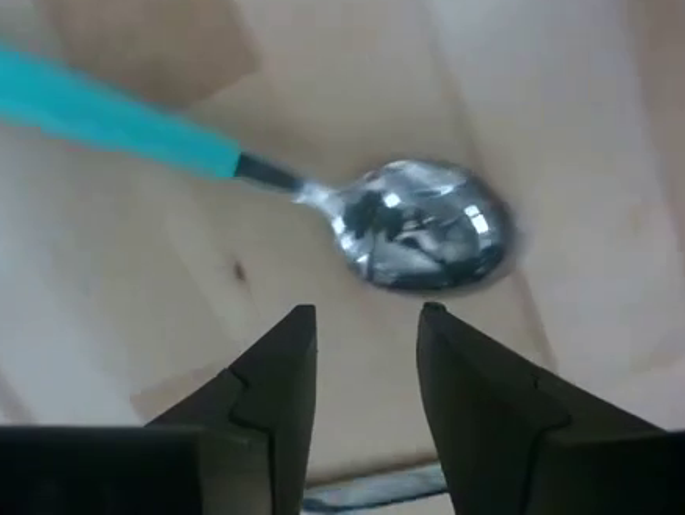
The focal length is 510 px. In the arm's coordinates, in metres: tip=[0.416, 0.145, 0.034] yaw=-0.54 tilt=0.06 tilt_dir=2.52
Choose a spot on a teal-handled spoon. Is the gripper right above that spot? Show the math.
Teal-handled spoon: pixel (424, 244)
Spot straight below the gripper: (363, 252)
Offset right in the picture ≈ 0.017 m
Offset up in the picture ≈ 0.003 m
Picture right, in the arm's axes = (cos(yaw), sin(yaw)) = (cos(-0.54), sin(-0.54)) = (0.858, -0.514)
Picture up, in the arm's axes = (-sin(yaw), cos(yaw)) = (0.514, 0.858)
Move = offset right × picture right + offset up × picture up = 0.017 × (0.858, -0.514) + 0.003 × (0.514, 0.858) = (0.016, -0.006) m
Goal = tip + move = (0.416, 0.145) + (0.016, -0.006) = (0.432, 0.139) m
Length of the move = √(0.016² + (-0.006)²) = 0.017 m
Lined up (within 0.02 m)? 0.017 < 0.02, so yes
